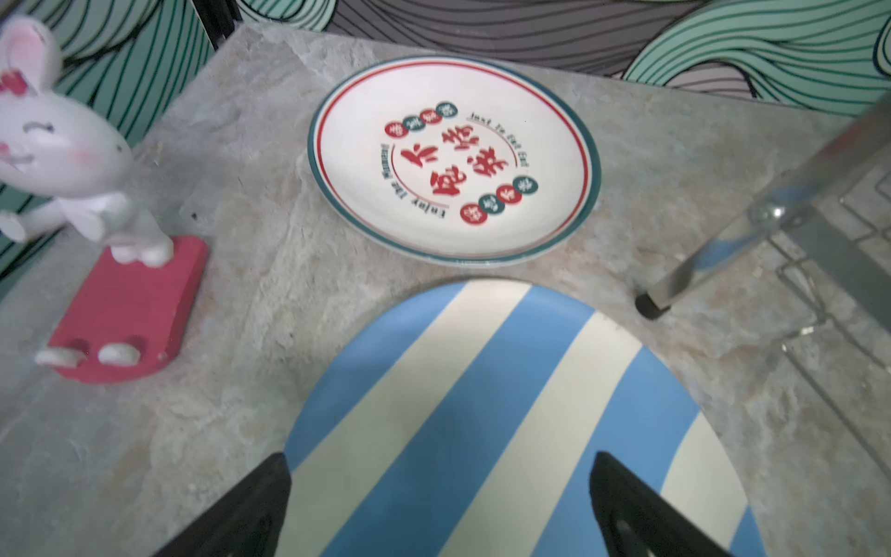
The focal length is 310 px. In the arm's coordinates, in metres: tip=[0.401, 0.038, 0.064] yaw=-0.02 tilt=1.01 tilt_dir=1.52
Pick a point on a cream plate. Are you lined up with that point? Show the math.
Cream plate: at (456, 161)
Spot straight below the gripper: (430, 474)
Offset right in the image ~ 0.019 m
Offset up in the image ~ 0.191 m
Image right, in the arm's axes = (cos(yaw), sin(yaw)) = (cos(-0.02), sin(-0.02)) = (1.000, -0.020)
Image up, in the arm's axes = (-sin(yaw), cos(yaw)) = (0.020, 1.000)
Move = offset right * image right + offset up * image up = 0.019 * (1.000, -0.020) + 0.191 * (0.020, 1.000) = (0.023, 0.191) m
Target = tip + move = (0.401, 0.038) + (0.023, 0.191) = (0.424, 0.229) m
Length of the move = sqrt(0.023**2 + 0.191**2) = 0.192 m
Lined up (within 0.02 m)? 0.192 >= 0.02, so no
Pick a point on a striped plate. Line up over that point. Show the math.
Striped plate: at (462, 412)
Spot straight below the gripper: (430, 474)
Offset right in the image ~ 0.016 m
Offset up in the image ~ 0.024 m
Image right, in the arm's axes = (cos(yaw), sin(yaw)) = (cos(-0.02), sin(-0.02)) = (1.000, -0.020)
Image up, in the arm's axes = (-sin(yaw), cos(yaw)) = (0.020, 1.000)
Move = offset right * image right + offset up * image up = 0.016 * (1.000, -0.020) + 0.024 * (0.020, 1.000) = (0.016, 0.024) m
Target = tip + move = (0.401, 0.038) + (0.016, 0.024) = (0.417, 0.062) m
Length of the move = sqrt(0.016**2 + 0.024**2) = 0.029 m
Lined up already (within 0.02 m)? 0.029 >= 0.02, so no
